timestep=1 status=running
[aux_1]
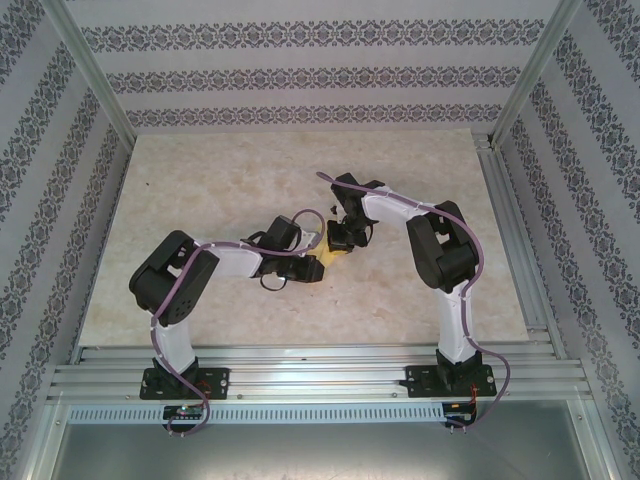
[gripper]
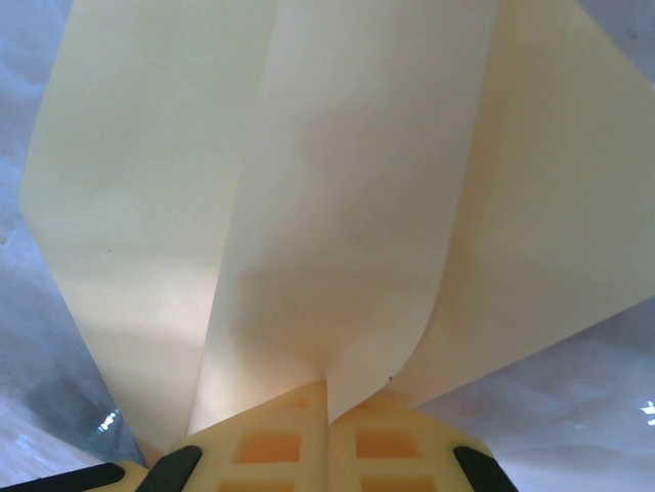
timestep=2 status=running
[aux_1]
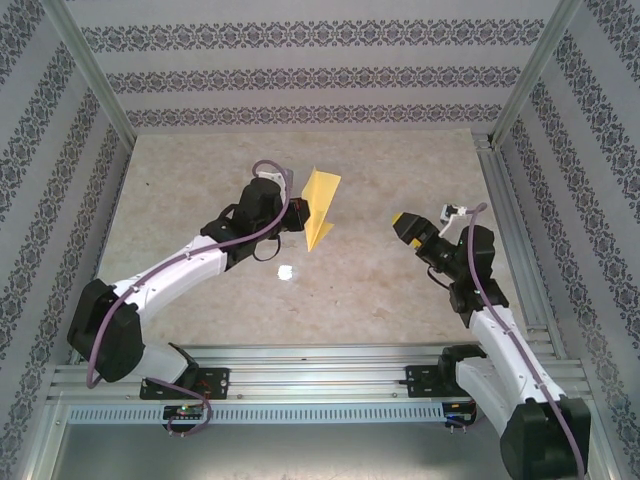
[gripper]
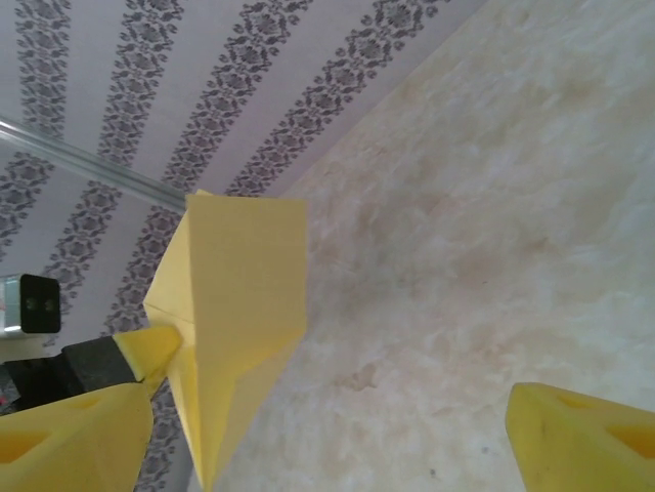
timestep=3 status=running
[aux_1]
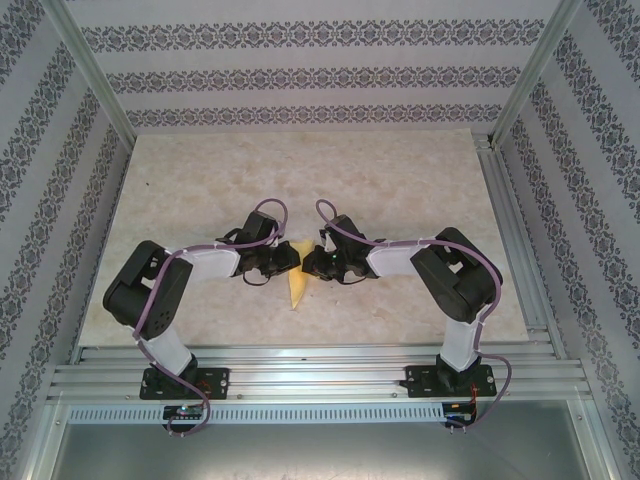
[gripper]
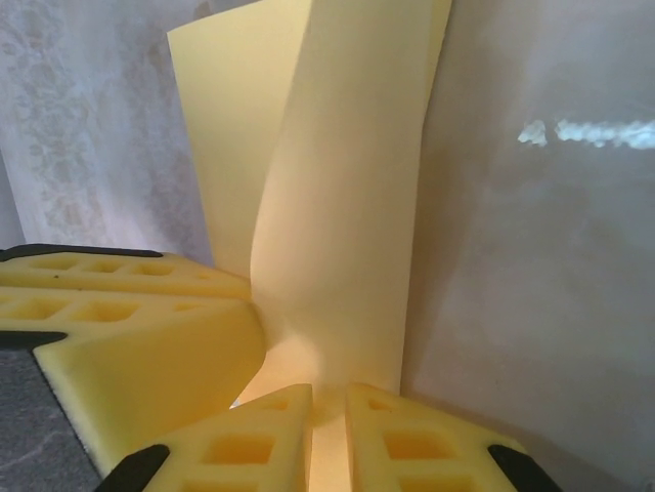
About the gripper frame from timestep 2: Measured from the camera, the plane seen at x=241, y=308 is 0.226 m away.
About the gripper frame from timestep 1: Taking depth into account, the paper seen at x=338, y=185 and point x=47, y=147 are 0.067 m apart.
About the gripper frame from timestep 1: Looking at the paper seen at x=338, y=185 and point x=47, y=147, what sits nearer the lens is the paper seen at x=338, y=185.
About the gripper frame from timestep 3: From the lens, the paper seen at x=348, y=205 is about 0.077 m away.
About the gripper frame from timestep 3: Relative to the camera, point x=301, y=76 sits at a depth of 0.077 m.
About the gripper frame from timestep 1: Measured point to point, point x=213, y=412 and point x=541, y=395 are 0.080 m apart.
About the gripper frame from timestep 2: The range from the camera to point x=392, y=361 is 0.390 m.
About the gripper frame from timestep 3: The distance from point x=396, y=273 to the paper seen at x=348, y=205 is 0.016 m.
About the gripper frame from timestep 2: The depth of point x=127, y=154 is 0.816 m.
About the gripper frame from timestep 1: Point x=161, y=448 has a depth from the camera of 0.130 m.
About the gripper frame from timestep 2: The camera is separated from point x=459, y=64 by 0.479 m.
